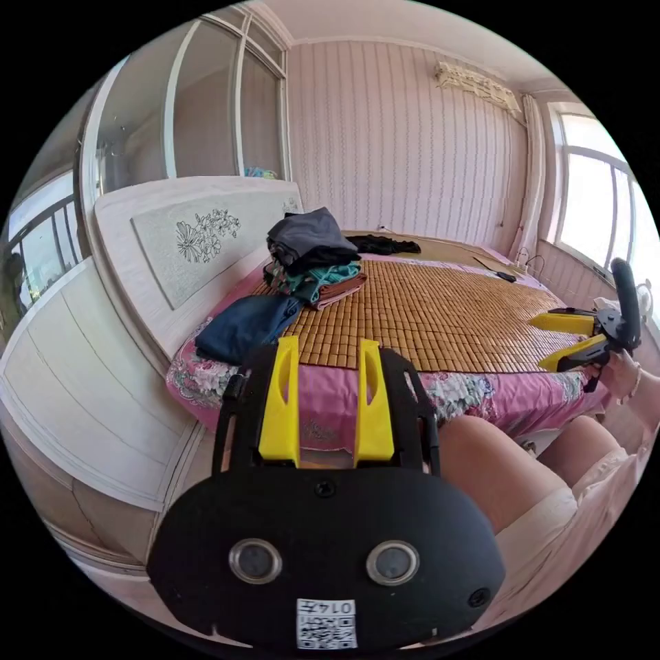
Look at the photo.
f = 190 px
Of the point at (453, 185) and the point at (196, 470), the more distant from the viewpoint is the point at (453, 185).
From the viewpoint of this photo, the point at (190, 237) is 597 mm away.
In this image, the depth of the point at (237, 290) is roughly 884 mm.
